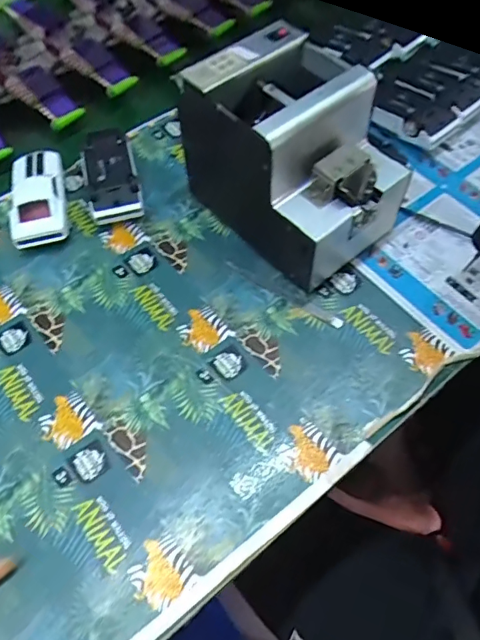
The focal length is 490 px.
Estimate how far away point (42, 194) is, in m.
0.512
